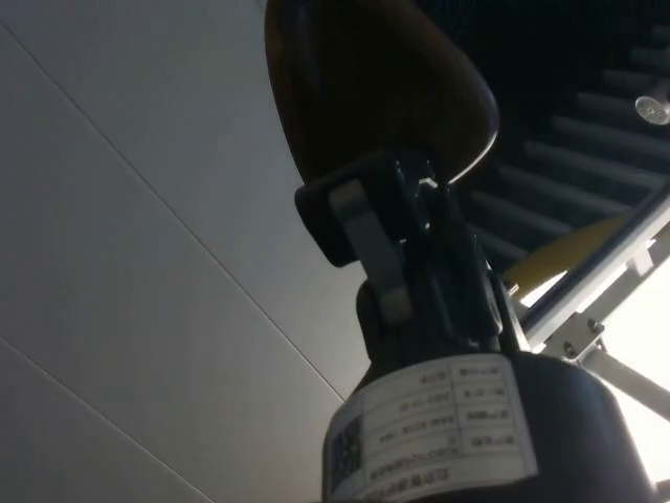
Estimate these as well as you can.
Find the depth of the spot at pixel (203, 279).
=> 1.35m
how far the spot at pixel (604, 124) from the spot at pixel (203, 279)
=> 2.10m
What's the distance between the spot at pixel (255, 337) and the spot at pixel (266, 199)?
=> 0.33m
